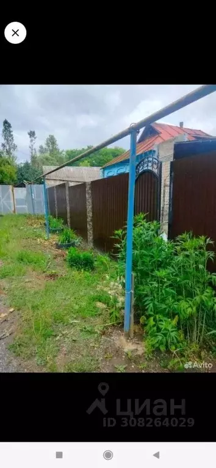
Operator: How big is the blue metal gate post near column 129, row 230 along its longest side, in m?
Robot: around 2.27 m
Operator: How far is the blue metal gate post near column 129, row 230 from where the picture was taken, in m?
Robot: around 2.86 m
